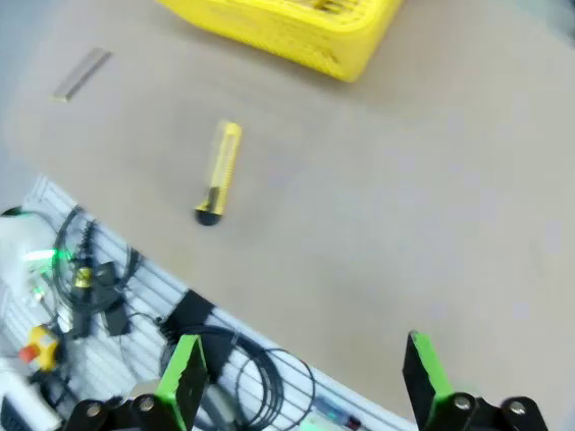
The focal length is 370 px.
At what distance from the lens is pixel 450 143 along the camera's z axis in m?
0.437

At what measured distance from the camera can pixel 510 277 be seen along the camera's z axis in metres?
0.404

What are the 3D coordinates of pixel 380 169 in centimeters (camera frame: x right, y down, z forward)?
(11.7, -5.8, 45.5)

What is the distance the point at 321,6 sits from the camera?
489mm

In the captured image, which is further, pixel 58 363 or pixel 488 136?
pixel 58 363

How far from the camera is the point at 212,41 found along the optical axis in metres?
0.525

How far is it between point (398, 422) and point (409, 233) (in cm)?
34.8

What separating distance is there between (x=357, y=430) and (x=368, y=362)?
21.3 cm

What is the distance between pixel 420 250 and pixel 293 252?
0.526 feet

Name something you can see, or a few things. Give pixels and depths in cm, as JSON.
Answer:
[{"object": "brown table", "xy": [413, 180], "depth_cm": 44.4}]

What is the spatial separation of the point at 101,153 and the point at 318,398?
0.552 m

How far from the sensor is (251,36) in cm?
44.7

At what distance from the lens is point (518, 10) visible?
425mm

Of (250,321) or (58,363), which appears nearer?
(250,321)

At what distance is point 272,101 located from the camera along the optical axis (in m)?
0.494

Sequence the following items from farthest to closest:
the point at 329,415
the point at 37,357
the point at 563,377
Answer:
1. the point at 37,357
2. the point at 329,415
3. the point at 563,377

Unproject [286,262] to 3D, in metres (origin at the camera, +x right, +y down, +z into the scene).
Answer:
(-0.001, 0.060, 0.472)

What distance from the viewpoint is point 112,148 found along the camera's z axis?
21.74 inches
